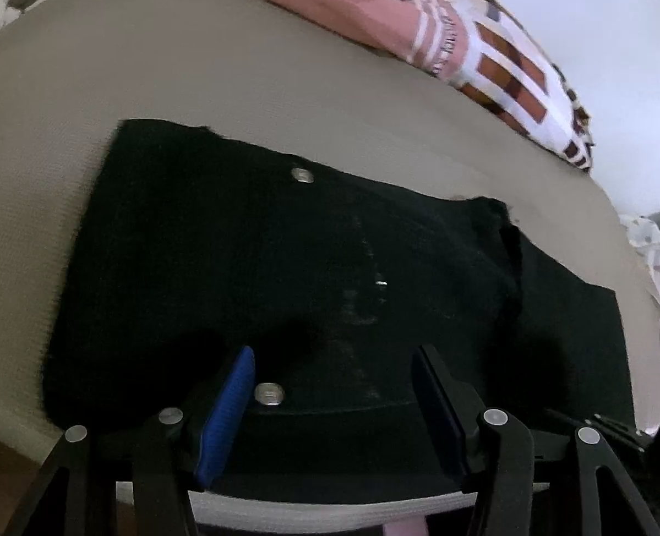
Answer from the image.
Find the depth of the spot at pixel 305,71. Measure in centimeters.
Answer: roughly 30.9 cm
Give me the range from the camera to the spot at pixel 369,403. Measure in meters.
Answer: roughly 0.161 m
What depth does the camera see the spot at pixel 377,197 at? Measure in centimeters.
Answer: roughly 21.1 cm
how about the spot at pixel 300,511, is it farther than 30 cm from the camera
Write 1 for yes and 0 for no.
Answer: 0
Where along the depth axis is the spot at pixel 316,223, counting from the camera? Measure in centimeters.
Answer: roughly 18.0 cm
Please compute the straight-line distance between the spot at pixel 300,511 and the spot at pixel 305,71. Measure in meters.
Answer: roughly 0.367 m
